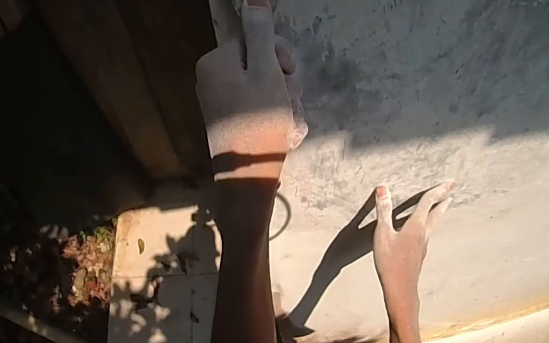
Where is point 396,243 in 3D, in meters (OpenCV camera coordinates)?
(0.139, 0.081, 0.429)

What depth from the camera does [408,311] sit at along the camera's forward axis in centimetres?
41.0

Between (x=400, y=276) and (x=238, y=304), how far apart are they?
236 mm

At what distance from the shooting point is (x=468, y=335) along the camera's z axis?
1439mm

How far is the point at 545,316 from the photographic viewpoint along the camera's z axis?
144.2cm

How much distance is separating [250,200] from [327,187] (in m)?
0.25

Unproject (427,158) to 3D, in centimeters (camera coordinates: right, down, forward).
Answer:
(17.9, -1.5, 43.9)

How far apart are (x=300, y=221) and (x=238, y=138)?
324mm

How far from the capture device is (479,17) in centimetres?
28.2

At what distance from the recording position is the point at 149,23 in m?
1.24

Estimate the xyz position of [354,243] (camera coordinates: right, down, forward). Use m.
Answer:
(0.124, 0.111, 0.598)

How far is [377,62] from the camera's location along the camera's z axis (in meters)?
0.32

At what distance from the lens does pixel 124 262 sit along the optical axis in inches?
70.97

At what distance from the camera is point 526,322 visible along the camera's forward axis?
4.749ft

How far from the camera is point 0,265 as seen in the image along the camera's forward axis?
190.4 cm
